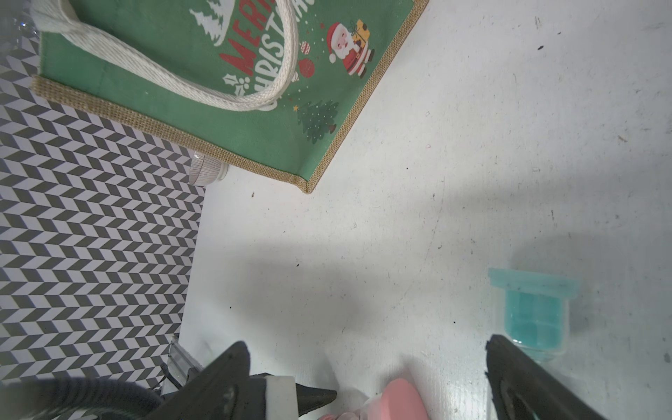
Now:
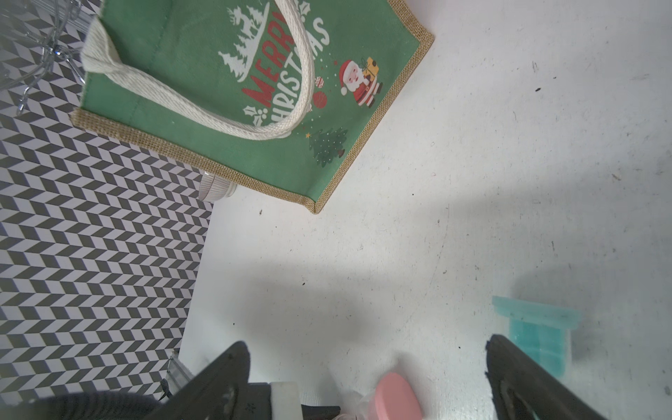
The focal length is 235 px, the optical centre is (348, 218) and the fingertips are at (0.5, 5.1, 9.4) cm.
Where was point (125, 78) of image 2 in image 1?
[86, 40]
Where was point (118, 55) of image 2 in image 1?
[74, 11]
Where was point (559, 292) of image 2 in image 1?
[558, 262]
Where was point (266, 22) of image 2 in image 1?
out of view
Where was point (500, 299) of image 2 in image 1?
[496, 270]
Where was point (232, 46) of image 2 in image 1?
[205, 3]
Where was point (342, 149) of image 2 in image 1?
[333, 124]
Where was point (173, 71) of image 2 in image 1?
[139, 32]
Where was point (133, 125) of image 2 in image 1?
[102, 95]
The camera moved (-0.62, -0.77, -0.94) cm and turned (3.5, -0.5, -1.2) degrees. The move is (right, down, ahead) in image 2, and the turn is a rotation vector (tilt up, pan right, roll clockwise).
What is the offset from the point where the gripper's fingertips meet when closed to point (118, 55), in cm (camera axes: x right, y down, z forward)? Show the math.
In image 1: (74, 11)
Lens distortion: small
Without the rotation = (74, 11) rotated by (-3.5, 0.5, 1.2) degrees = (96, 32)
Disparity in y = 32 − 55 = -23 px
Pixels from centre = 32 − 218 = -186 px
Depth = (focal length × move down − pixels from centre × move ahead) ÷ disparity = (235 × (-0.77) − (-186) × (-0.94)) ÷ (-23) = (-180.95 − 174.84) ÷ (-23) = -355.79 ÷ (-23) = 15.5 cm
Right of the camera ≈ -15.3 cm
Down from the camera ≈ -10.0 cm
From the fingertips = (right, down, depth) − fingertips = (-15.3, -10.0, 15.5) − (0.5, 5.1, 9.4) = (-15.8, -15.1, 6.1) cm
Is that point where the fingertips would close? no
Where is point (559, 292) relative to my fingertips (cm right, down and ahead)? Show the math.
In image 1: (558, 262)
Lens distortion: small, but non-square pixels can throw off triangulation
Depth ≈ 15.2 cm
Right of the camera ≈ 13.7 cm
Down from the camera ≈ 4.5 cm
From the fingertips = (right, down, depth) − fingertips = (13.7, 4.5, 15.2) − (0.5, 5.1, 9.4) = (13.2, -0.6, 5.8) cm
Is that point where the fingertips would close? no
